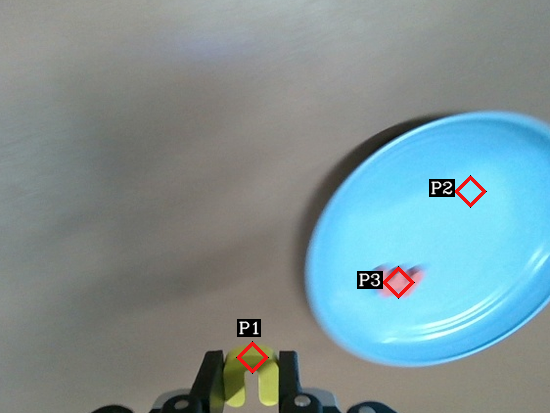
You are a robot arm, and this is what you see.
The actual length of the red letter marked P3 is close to 3.5 centimetres.
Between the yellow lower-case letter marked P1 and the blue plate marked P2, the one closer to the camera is the yellow lower-case letter.
